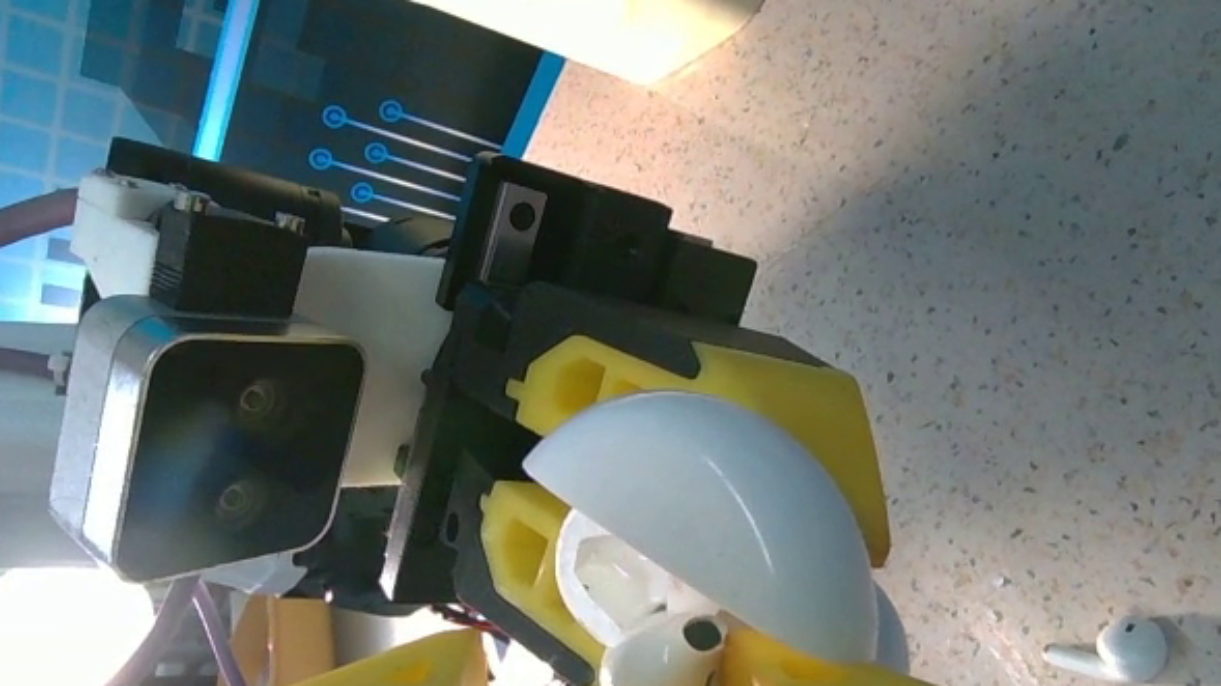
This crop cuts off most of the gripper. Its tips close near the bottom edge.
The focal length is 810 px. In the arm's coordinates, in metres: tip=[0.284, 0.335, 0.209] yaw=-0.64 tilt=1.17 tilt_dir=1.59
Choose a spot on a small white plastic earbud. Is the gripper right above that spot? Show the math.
Small white plastic earbud: pixel (1130, 645)
Where the gripper would land: (609, 670)
Offset right in the image ≈ -0.025 m (measured parallel to the ground, though from here the point appears right of the landing spot)
Offset up in the image ≈ 0.005 m
Image right, in the arm's axes = (cos(yaw), sin(yaw)) = (cos(-0.64), sin(-0.64)) = (0.802, -0.597)
Image up, in the arm's axes = (-sin(yaw), cos(yaw)) = (0.597, 0.802)
Move = offset right × image right + offset up × image up = -0.025 × (0.802, -0.597) + 0.005 × (0.597, 0.802) = (-0.017, 0.019) m
New position = tip + move = (0.284, 0.335) + (-0.017, 0.019) = (0.267, 0.354) m
Length of the move = √((-0.017)² + 0.019²) = 0.025 m
Lined up (within 0.02 m)? 0.025 ≥ 0.02, so no
